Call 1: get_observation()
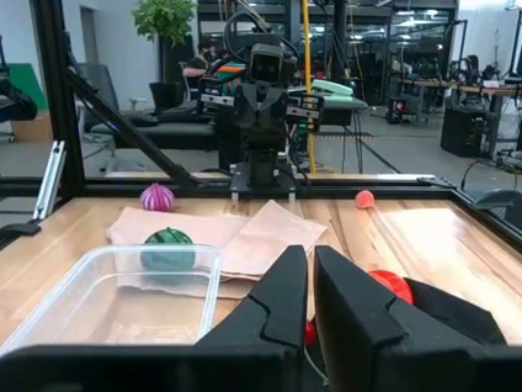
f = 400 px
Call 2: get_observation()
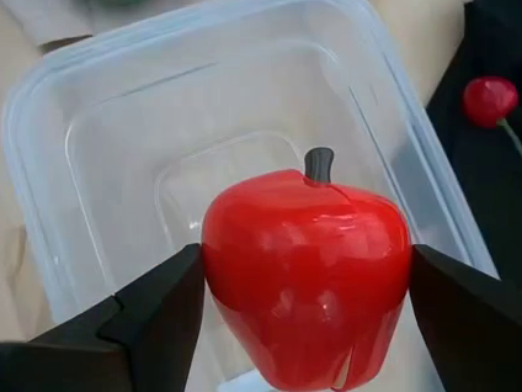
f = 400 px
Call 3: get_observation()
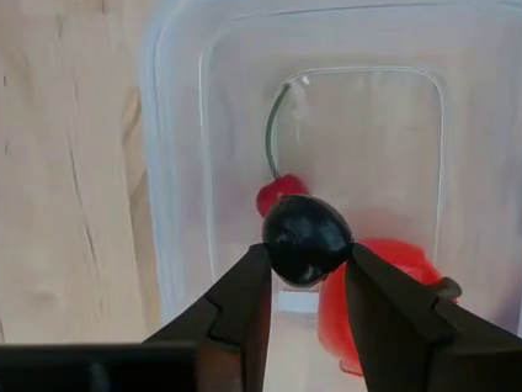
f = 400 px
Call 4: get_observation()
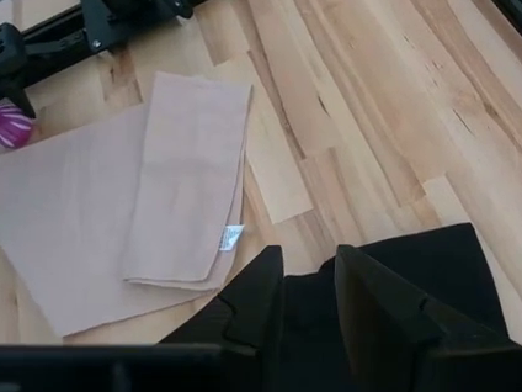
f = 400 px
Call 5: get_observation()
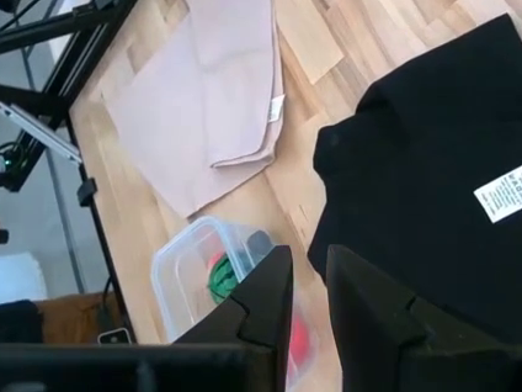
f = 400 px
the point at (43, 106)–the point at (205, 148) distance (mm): 379
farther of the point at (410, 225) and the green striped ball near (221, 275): green striped ball near (221, 275)
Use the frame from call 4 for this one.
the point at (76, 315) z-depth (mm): 389
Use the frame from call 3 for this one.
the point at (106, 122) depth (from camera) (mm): 200
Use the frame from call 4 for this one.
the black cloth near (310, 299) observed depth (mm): 319
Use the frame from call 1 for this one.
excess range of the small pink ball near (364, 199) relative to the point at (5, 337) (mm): 333
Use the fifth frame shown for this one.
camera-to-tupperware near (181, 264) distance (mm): 432
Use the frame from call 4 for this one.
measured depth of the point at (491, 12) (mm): 390
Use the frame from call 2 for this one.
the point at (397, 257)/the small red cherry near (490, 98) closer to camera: point at (397, 257)
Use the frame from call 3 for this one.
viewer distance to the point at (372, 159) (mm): 180
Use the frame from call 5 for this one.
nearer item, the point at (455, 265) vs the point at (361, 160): point at (455, 265)
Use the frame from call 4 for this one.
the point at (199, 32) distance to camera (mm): 483
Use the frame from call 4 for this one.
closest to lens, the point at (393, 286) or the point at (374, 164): point at (393, 286)
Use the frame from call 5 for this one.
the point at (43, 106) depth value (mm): 686
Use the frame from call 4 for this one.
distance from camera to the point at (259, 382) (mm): 65
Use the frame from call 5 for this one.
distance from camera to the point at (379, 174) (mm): 314
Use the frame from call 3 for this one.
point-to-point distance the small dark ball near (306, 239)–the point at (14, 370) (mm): 77
